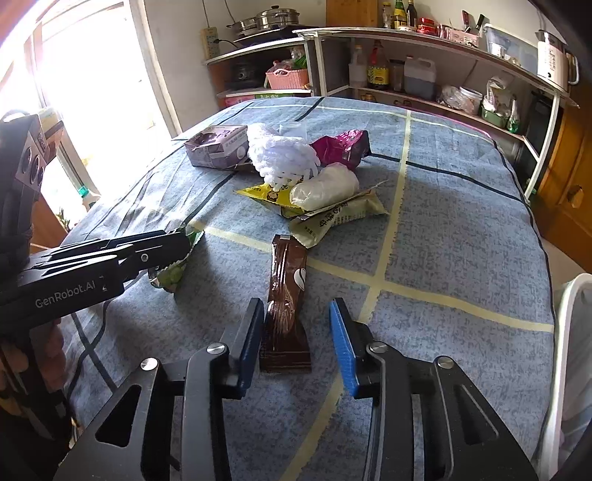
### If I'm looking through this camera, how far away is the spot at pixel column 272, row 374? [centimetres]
10.5 cm.

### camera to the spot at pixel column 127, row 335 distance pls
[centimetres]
12.2 cm.

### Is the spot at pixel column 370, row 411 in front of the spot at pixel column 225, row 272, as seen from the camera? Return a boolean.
True

